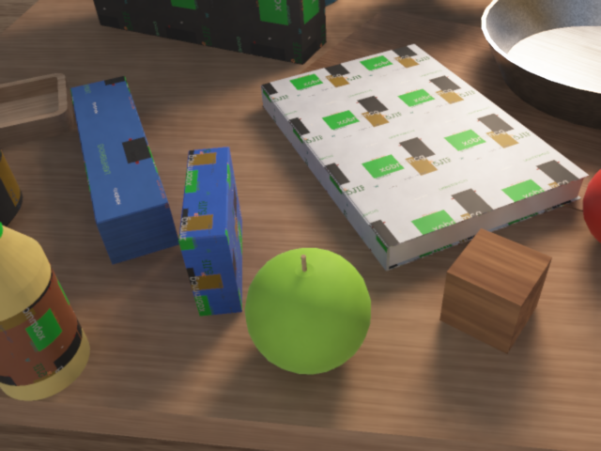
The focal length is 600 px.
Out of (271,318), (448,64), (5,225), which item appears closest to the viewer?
(271,318)

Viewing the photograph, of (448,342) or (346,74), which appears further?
(346,74)

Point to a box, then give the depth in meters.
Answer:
[212, 232], 0.326 meters

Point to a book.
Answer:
[417, 153]

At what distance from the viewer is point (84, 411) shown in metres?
0.327

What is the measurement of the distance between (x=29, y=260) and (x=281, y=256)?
0.126m

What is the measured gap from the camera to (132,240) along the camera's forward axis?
0.399 m

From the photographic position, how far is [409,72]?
52.8 centimetres

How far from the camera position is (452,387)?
321mm

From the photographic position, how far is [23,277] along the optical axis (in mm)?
288

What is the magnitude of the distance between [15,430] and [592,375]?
3.412 ft

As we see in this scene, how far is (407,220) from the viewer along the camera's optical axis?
387 mm

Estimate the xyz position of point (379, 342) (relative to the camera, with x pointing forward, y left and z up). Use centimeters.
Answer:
(34.5, -4.6, -6.8)

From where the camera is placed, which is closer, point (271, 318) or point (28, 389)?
point (271, 318)

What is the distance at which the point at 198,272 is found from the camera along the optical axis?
0.341 m

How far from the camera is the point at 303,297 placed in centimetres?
29.5

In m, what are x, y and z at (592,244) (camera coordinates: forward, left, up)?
(0.392, -0.192, -0.013)

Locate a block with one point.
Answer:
(493,289)

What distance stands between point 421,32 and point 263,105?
8.24 inches

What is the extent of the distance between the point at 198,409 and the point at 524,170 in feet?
0.886
